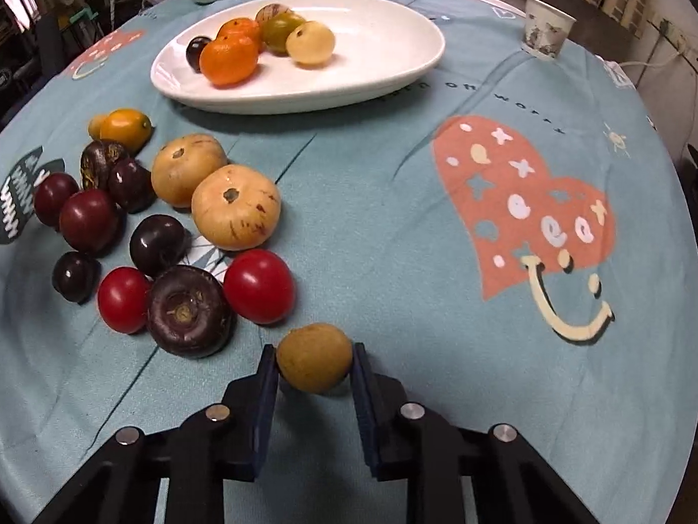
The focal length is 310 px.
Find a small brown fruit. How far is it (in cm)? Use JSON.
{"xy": [314, 359], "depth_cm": 10.4}
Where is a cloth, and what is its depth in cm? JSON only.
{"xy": [421, 349], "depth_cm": 13.5}
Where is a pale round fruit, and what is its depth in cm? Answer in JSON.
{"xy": [310, 42], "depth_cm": 18.8}
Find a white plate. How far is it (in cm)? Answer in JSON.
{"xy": [396, 46], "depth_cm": 21.9}
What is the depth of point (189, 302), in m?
0.129
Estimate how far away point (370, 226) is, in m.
0.159
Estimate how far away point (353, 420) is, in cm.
12.4
